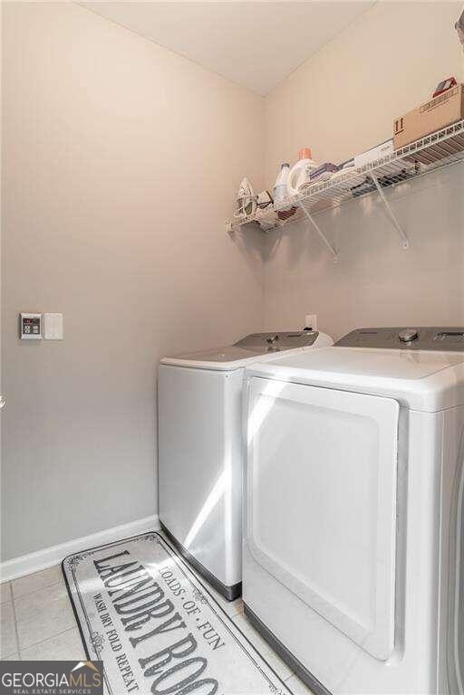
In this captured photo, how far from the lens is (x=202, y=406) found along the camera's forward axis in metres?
1.53

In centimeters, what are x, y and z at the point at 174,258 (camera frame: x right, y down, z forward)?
(-34, -53, 212)

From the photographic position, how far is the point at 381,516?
0.83 m

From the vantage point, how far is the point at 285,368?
116cm

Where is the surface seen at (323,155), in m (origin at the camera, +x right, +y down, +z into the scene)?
(0.53, -1.12, 2.06)

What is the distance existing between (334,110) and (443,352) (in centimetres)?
156

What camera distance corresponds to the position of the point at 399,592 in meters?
0.82

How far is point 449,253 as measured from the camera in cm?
150

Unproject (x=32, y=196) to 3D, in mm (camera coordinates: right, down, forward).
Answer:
(-934, -705, 1661)

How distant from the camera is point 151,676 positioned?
44.5 inches

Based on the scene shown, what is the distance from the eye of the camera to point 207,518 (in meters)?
1.51

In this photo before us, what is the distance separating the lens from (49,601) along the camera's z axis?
1467 mm

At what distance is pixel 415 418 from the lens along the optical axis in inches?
30.8

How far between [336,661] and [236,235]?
7.13 feet

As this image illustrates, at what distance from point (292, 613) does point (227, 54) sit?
2.79m

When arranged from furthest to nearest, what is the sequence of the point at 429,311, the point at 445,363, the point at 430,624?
the point at 429,311 → the point at 445,363 → the point at 430,624

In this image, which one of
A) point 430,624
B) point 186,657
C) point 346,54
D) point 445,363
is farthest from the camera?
point 346,54

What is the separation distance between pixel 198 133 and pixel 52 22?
858 millimetres

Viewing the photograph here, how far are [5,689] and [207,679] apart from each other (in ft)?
2.03

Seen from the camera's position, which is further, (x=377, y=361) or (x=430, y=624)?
(x=377, y=361)

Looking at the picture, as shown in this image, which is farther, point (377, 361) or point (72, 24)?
point (72, 24)

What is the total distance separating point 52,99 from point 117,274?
86 centimetres

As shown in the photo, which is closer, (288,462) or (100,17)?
(288,462)
